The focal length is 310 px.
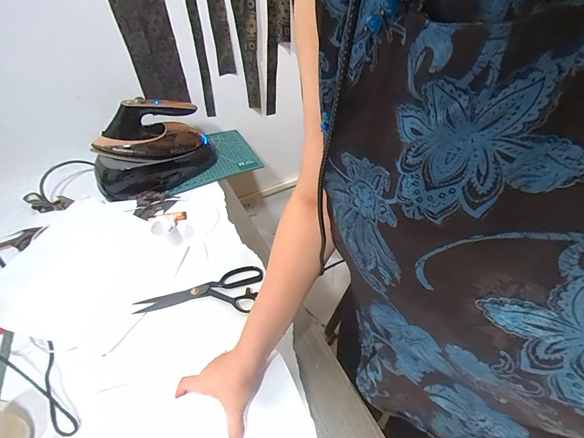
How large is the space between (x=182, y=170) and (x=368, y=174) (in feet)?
2.401

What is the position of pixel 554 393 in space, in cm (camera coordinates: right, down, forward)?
(13.3, 8.9, 15.5)

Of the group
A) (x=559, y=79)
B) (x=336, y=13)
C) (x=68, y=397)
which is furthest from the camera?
(x=68, y=397)

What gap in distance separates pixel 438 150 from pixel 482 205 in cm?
3.3

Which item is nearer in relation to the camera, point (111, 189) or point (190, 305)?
point (190, 305)

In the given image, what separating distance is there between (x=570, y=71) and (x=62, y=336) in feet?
2.389

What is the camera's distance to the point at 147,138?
2.573 ft

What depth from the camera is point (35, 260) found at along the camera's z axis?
687mm

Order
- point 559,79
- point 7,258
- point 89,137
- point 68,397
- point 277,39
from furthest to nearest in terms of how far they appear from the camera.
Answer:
point 89,137
point 277,39
point 7,258
point 68,397
point 559,79

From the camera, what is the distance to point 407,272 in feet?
0.655

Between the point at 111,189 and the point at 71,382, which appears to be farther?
the point at 111,189

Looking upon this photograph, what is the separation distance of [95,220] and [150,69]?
1.371 ft

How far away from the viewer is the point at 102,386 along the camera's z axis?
1.651 ft

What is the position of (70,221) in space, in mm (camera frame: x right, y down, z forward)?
(-541, 6, 746)

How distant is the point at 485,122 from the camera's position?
0.419 ft

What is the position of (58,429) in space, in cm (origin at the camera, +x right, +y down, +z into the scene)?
(-35.4, 31.8, 46.2)

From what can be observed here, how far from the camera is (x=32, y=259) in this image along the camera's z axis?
2.256 ft

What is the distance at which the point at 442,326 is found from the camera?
8.02 inches

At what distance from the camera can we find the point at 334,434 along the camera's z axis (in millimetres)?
463

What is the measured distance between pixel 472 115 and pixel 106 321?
26.08 inches

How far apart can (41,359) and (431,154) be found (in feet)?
2.250

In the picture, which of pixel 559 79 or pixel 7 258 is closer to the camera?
pixel 559 79

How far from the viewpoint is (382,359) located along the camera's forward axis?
0.380 metres
